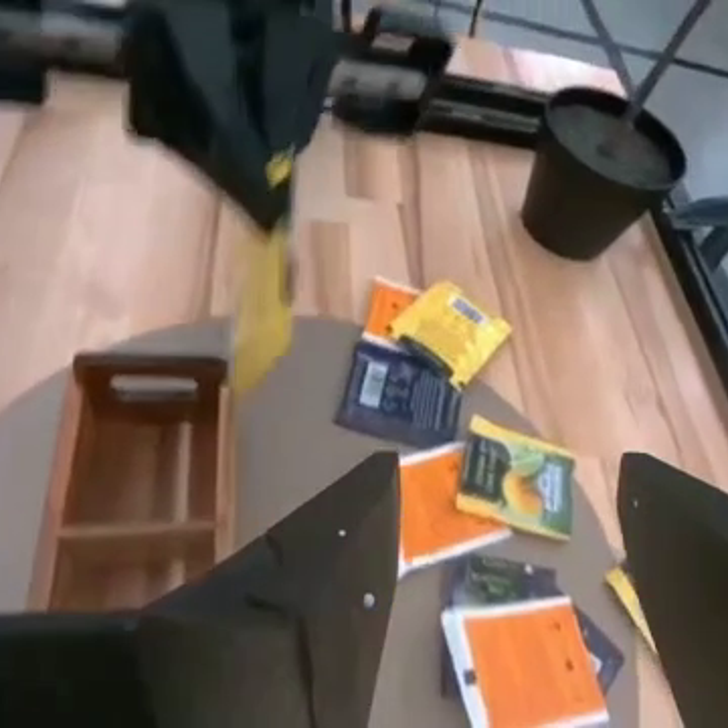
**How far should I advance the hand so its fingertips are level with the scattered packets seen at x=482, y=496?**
24.2 cm.

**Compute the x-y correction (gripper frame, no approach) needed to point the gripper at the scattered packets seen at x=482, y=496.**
0.5 cm right; 15.3 cm down.

